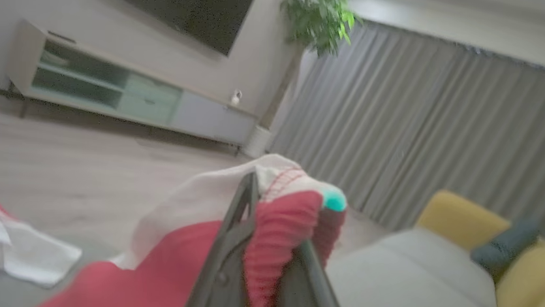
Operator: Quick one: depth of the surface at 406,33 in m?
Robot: 3.70
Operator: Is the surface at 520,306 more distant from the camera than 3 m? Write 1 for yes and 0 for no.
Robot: 0
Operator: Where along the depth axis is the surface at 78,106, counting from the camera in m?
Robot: 1.98
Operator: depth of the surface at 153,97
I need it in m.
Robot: 2.33
